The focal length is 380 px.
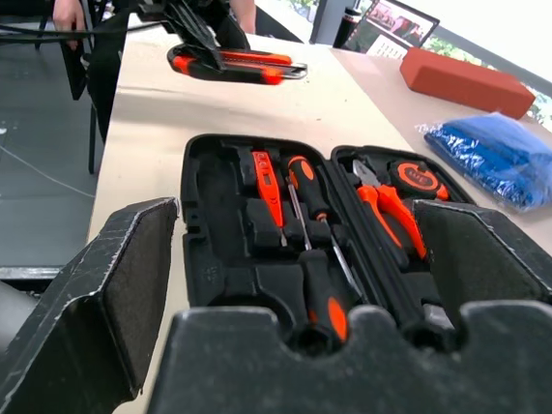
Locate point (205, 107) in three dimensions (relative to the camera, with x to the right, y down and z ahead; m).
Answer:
(-0.085, -0.121, 0.463)

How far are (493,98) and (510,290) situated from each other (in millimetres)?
758

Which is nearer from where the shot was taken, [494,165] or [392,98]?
[494,165]

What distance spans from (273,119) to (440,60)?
43.2 centimetres

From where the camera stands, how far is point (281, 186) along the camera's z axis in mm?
358

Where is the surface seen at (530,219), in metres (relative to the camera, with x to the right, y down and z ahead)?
(0.299, 0.014, 0.449)

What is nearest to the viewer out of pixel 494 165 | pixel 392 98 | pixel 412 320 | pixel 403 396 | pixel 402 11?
pixel 403 396

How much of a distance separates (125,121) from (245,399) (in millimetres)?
403

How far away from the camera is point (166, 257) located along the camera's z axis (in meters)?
0.093

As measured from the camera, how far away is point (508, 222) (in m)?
0.073

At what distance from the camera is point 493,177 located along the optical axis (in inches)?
18.06

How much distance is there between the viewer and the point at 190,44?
1.139ft

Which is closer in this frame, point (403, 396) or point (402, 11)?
point (403, 396)

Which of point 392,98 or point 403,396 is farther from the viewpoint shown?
point 392,98

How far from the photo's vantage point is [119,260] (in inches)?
2.50

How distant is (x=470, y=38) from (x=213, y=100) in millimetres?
897

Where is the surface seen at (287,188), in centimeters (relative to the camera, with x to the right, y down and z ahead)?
(1.1, -1.8, 34.9)

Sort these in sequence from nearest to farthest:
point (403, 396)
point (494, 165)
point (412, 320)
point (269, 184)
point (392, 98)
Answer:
point (403, 396), point (412, 320), point (269, 184), point (494, 165), point (392, 98)

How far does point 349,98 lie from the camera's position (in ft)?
1.984

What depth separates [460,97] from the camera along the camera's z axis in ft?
2.300

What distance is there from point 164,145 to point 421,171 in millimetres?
273

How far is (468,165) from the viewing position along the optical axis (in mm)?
479

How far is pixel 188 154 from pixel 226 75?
0.087m
